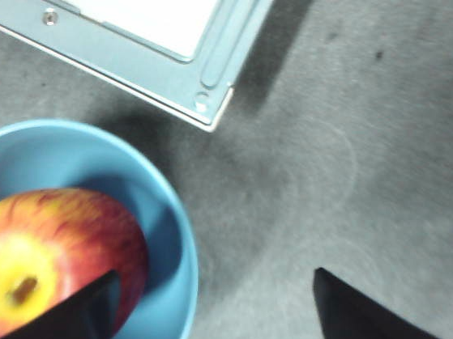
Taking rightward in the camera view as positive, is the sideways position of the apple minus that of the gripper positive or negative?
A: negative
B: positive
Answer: A
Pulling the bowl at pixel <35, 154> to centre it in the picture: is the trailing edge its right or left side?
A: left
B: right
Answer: A
